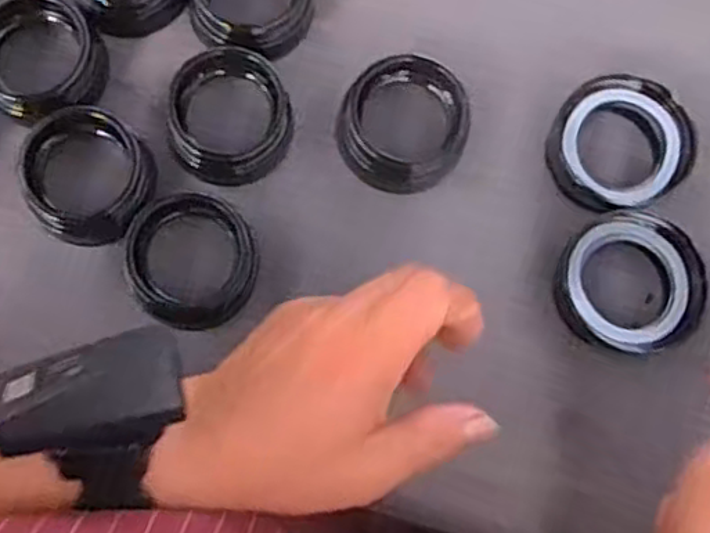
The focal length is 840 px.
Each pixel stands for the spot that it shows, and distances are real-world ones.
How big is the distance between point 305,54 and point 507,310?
173 mm

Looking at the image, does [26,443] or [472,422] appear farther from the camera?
[472,422]

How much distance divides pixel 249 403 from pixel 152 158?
16.1 cm

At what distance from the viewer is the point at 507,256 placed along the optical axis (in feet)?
1.46

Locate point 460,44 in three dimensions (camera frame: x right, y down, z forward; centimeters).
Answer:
(5.6, -12.2, 46.4)

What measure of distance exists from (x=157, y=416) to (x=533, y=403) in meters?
0.21

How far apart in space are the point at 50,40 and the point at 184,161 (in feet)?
0.32

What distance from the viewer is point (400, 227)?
0.44m

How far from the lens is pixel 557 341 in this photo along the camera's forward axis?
0.44m

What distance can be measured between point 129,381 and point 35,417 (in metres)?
0.03

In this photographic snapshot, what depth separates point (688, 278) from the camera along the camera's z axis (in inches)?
16.85

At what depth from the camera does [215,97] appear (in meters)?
0.43

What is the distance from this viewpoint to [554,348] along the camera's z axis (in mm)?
441

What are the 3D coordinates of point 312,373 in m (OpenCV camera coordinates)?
(-0.017, 0.040, 0.320)

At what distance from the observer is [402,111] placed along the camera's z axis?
1.452 ft

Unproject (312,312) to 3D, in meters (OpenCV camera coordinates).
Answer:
(-0.018, 0.018, 0.339)

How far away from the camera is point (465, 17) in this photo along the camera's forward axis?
18.41 inches

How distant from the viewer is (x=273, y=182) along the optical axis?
1.446 ft

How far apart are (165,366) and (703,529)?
0.21 m
